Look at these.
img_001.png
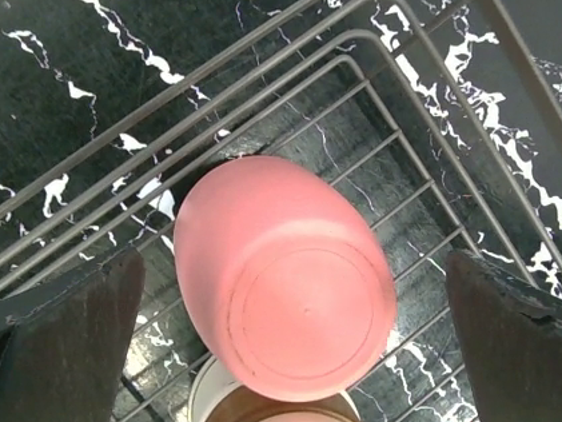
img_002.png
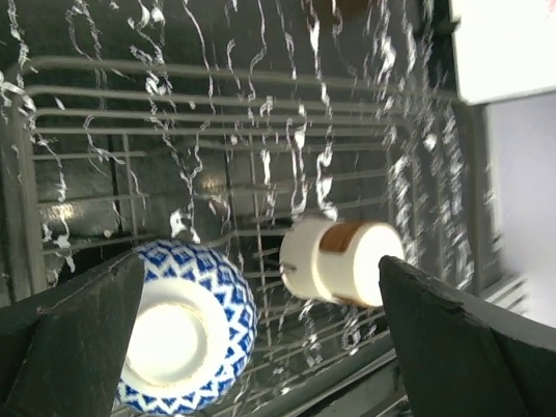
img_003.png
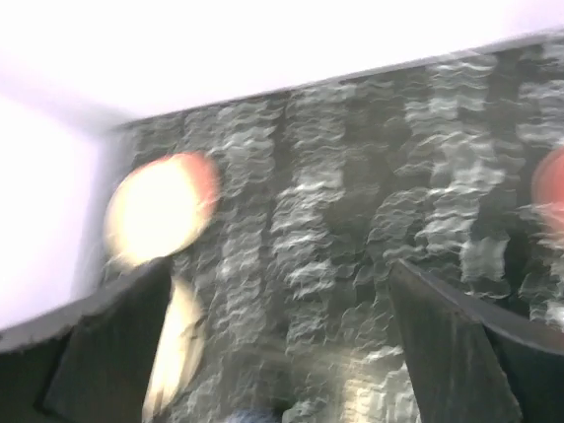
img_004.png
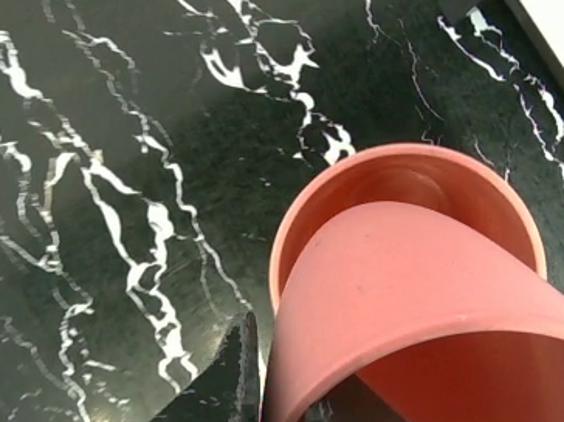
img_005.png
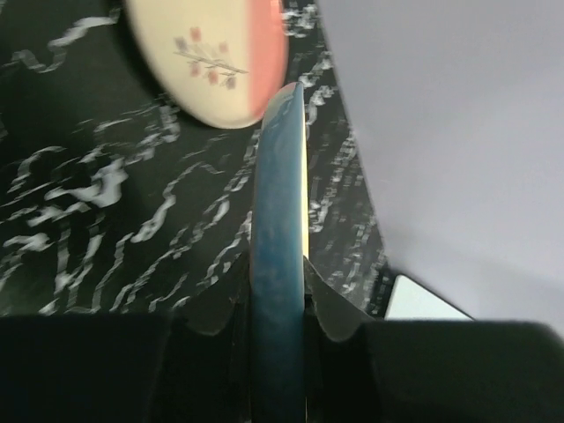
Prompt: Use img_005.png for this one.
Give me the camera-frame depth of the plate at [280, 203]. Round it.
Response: about 0.10 m

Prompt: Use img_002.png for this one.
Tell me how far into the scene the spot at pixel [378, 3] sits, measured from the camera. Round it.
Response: about 0.49 m

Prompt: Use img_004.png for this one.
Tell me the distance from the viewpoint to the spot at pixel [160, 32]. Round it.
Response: about 0.32 m

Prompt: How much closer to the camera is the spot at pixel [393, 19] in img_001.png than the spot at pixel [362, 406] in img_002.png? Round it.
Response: 0.21 m

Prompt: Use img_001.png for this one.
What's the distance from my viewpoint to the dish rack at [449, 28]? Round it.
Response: about 0.27 m

